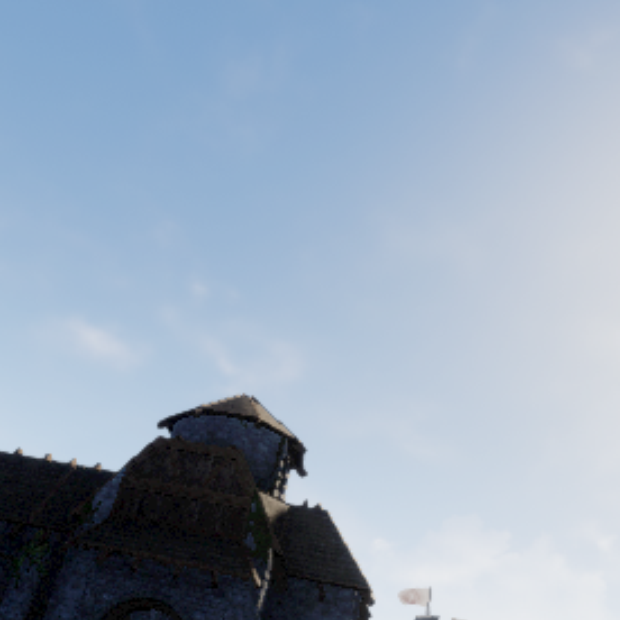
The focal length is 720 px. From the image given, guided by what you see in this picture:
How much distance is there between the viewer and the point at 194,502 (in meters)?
23.1

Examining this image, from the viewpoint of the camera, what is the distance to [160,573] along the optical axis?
2173cm

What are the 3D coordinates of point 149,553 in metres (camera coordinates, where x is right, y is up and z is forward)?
(-4.97, -7.66, 21.33)

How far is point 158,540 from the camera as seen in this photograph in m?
22.0

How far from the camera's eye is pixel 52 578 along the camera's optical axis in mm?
24579

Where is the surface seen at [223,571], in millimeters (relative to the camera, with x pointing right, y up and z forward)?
(-2648, -8068, 20988)

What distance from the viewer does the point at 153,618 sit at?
29224mm

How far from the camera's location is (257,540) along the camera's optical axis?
22.3m

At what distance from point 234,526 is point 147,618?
30.8 ft

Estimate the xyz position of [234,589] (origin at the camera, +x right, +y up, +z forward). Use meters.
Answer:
(-2.36, -8.78, 21.38)

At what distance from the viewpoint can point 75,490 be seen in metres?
27.2

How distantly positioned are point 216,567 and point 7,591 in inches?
339

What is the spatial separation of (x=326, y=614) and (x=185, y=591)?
5.29 m

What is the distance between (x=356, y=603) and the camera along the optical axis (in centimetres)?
2451

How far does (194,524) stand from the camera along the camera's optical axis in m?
22.7
